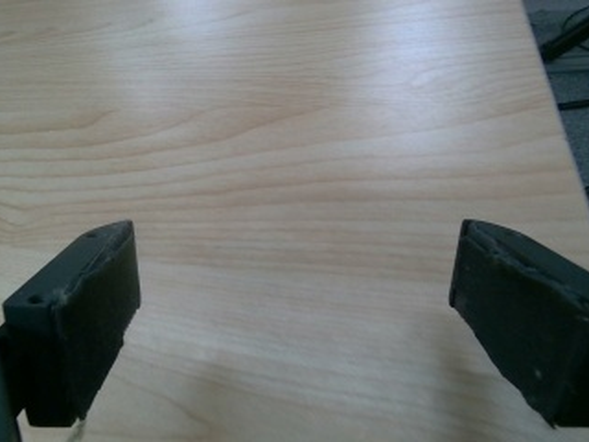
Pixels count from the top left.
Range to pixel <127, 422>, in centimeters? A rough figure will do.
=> About 11 centimeters.
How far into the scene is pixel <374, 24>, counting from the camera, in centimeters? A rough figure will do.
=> About 22 centimeters.
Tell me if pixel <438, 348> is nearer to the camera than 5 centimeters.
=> No.
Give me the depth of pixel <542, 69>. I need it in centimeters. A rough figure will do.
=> About 18 centimeters.
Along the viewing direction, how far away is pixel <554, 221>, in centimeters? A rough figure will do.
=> About 13 centimeters.
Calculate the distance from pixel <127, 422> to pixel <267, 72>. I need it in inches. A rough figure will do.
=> About 7 inches.
